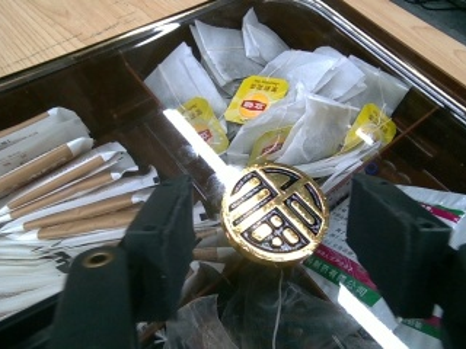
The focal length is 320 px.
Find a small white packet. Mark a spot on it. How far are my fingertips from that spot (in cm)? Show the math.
Where the fingertips would meet: at (269, 192), depth ~ 11.2 cm
Small white packet: at (264, 45), depth ~ 19.4 cm
Ahead = object depth - fingertip depth = 19.4 - 11.2 = 8.2 cm
Right of the fingertips ~ 0.4 cm
Down from the fingertips ~ -8.5 cm
Total distance = sqrt(ahead**2 + right**2 + down**2) = sqrt(8.2**2 + 0.4**2 + (-8.5)**2) = 11.8 cm
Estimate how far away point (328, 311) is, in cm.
10.8
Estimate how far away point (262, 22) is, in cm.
20.7
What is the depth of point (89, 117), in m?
0.18
